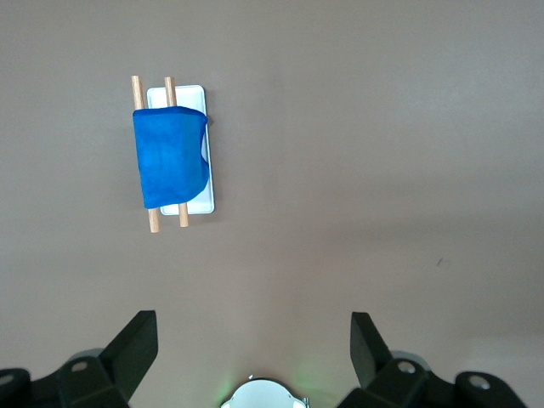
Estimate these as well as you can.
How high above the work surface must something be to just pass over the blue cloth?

About 0.138 m

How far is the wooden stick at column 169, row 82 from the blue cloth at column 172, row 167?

About 0.133 m

